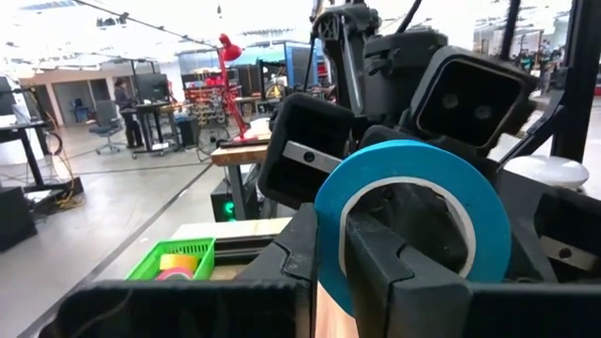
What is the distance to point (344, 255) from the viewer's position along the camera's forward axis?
0.098 meters

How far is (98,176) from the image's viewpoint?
4.011 metres

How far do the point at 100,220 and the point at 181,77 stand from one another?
2464 millimetres

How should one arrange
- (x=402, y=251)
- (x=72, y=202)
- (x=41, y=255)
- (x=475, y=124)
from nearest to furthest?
1. (x=402, y=251)
2. (x=475, y=124)
3. (x=41, y=255)
4. (x=72, y=202)

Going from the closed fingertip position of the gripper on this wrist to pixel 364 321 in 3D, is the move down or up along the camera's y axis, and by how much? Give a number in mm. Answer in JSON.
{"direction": "down", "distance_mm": 21}

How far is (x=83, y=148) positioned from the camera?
4.488 metres

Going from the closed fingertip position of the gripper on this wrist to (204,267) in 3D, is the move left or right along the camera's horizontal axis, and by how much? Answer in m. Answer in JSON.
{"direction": "left", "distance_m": 0.173}

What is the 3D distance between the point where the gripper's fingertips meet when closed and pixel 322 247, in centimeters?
1.4

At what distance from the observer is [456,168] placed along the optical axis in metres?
0.090

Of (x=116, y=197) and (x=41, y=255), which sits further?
(x=116, y=197)

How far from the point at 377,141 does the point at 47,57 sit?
18.499ft

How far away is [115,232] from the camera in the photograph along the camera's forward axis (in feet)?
8.783

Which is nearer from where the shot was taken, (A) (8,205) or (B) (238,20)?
(A) (8,205)

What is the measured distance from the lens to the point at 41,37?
13.470 ft

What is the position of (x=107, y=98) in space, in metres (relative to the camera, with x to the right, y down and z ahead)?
(-3.045, -1.150, 4.699)

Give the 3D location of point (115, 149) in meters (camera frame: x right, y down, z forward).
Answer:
(-2.796, -0.329, 4.493)

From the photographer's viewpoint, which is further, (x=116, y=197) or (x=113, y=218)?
(x=116, y=197)

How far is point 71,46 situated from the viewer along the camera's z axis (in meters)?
4.227

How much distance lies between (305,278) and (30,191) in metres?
4.179

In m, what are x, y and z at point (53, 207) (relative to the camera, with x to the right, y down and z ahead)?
(-2.622, 0.381, 3.169)

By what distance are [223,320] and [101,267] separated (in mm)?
2636

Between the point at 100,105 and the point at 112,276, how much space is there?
3.535 m

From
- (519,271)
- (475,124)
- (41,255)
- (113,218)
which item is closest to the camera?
(519,271)

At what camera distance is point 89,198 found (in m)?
3.505

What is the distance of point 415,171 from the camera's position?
9.0cm

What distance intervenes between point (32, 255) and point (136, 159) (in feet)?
6.762

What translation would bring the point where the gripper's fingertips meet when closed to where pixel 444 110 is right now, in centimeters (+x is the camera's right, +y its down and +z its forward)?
(6.4, -5.1, 4.8)
